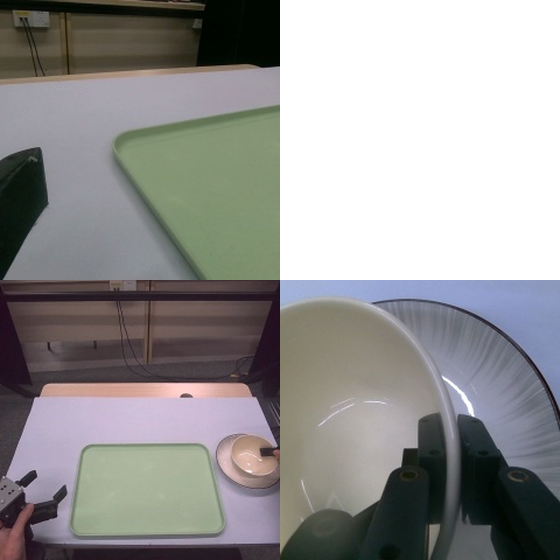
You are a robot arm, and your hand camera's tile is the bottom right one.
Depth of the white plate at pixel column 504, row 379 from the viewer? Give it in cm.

Close to 12.9cm.

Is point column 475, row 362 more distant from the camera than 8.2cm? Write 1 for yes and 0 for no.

1

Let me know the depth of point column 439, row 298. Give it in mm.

About 175mm from the camera.

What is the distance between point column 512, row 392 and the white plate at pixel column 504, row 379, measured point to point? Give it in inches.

Best guess: 0.3in.

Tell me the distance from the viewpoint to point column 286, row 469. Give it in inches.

Around 6.2in.

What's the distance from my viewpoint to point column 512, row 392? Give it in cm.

Maybe 12.6cm.

